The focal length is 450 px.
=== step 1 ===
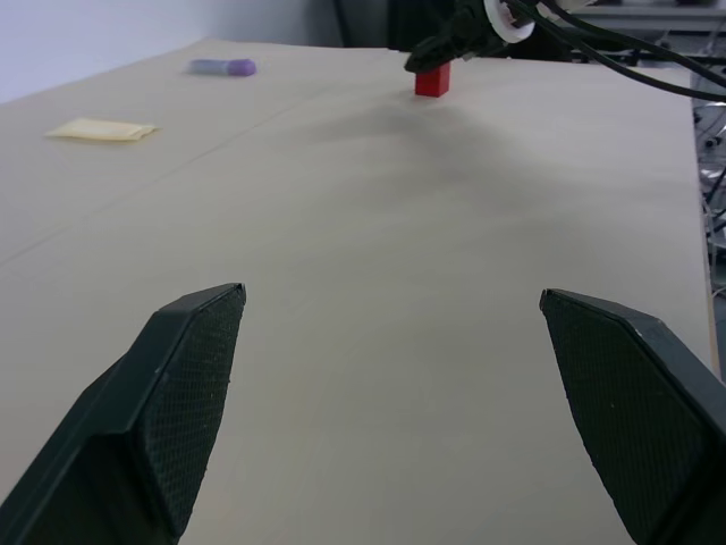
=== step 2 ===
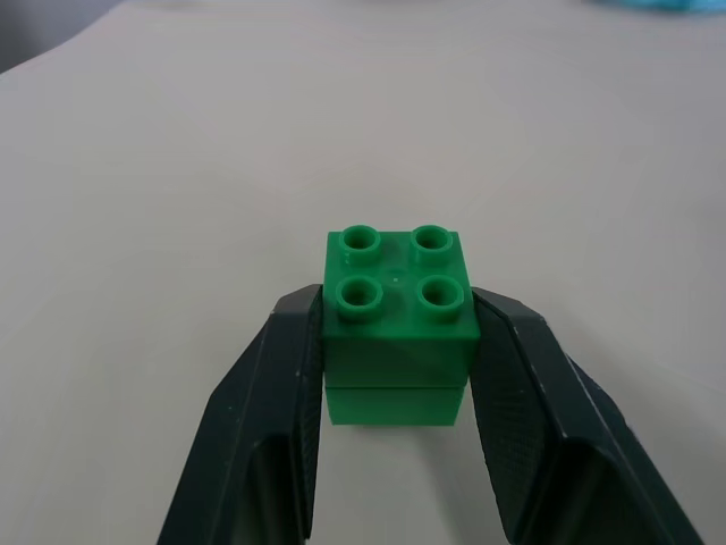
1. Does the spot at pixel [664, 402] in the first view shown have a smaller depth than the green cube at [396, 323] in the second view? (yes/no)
yes
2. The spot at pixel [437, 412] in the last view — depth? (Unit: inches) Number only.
3.9
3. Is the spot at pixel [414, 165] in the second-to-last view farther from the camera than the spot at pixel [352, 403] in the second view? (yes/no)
yes
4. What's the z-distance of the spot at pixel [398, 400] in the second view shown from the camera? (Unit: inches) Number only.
4.1
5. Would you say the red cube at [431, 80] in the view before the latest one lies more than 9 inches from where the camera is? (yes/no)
yes
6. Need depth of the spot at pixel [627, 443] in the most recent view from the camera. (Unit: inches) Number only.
2.4
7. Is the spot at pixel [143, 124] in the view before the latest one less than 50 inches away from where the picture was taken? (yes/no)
yes
